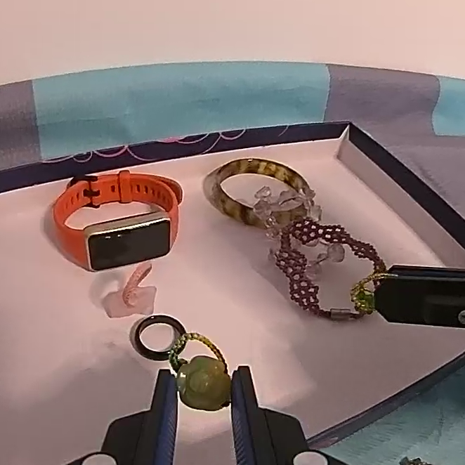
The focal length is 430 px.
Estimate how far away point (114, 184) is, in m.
0.240
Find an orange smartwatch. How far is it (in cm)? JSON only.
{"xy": [135, 239], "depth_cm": 20.4}
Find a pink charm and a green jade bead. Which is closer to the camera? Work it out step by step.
Pink charm: at (132, 298), depth ≈ 19.5 cm
Green jade bead: at (202, 378), depth ≈ 12.3 cm
Comparison: 12.3 < 19.5
Closer: green jade bead
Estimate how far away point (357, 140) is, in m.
0.292
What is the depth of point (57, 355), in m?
0.175
